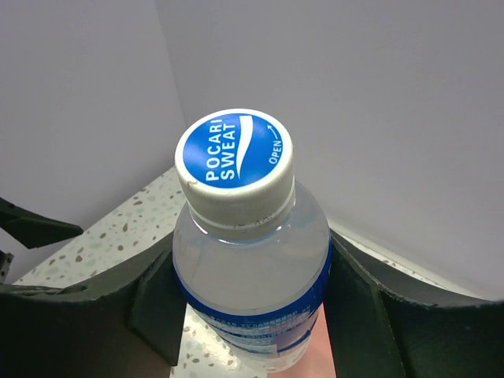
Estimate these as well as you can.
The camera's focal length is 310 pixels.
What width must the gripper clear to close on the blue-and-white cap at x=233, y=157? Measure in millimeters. About 27 millimeters.
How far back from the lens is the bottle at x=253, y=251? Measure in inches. The bottle at x=253, y=251 sits about 3.7 inches away.
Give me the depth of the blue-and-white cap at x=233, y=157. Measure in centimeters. It's about 7.5 centimeters away.
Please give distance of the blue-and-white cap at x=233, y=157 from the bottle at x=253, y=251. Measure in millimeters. 32 millimeters or so.
